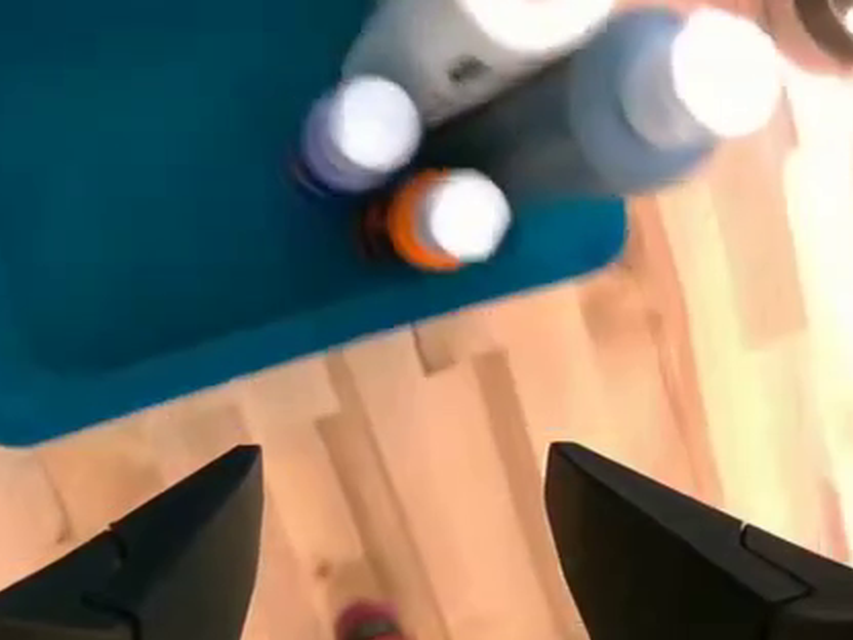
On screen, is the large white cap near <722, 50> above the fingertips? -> Yes.
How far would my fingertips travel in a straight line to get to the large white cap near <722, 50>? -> Approximately 0.126 metres.
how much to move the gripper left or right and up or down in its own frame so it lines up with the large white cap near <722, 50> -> Right: 0.074 metres, then up: 0.070 metres.
